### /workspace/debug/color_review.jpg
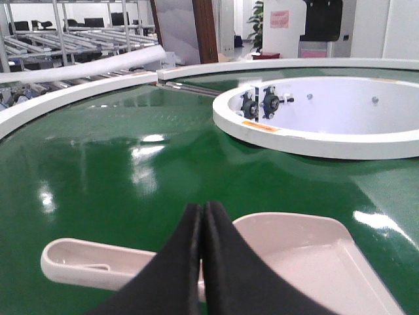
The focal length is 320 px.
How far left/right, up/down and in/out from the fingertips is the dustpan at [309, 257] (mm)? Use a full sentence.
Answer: Relative to the jaws and in their own frame, the dustpan at [309, 257] is 117 mm right, 166 mm down and 173 mm forward.
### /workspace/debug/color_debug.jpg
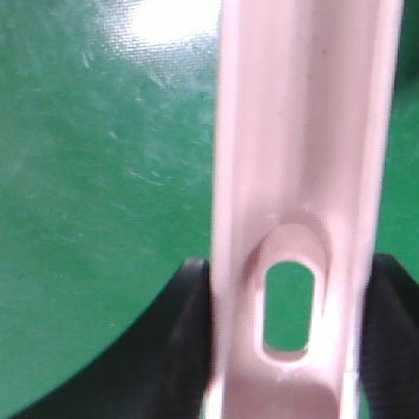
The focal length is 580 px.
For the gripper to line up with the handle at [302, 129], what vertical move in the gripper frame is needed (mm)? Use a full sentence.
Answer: To line the gripper up with the handle at [302, 129] in its own frame, it must move 33 mm up.
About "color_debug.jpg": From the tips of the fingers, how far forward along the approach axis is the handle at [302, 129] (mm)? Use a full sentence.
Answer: The approach depth from the fingertips to the handle at [302, 129] is about 11 mm.
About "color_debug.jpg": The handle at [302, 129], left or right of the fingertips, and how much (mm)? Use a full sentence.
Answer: To be in line with the handle at [302, 129], the fingertips should slide 3 mm right.
